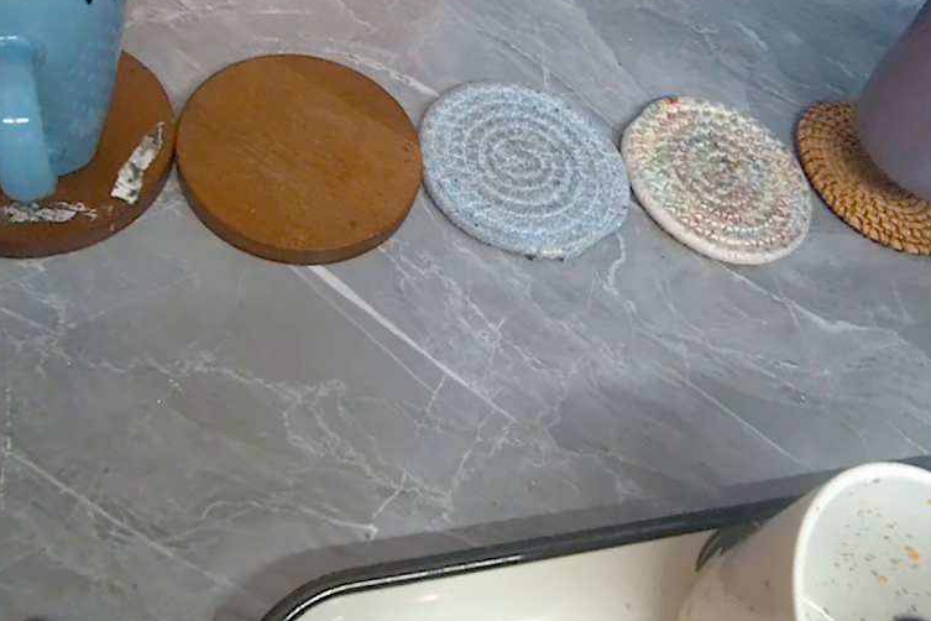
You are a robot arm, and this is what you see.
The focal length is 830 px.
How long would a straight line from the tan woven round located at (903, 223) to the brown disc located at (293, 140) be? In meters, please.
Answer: ~0.329 m
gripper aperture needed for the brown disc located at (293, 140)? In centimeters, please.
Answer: I'd say 10.7 cm.
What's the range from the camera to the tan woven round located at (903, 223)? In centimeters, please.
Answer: Its depth is about 45.6 cm.
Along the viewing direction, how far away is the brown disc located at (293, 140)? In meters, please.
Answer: That's 0.377 m.
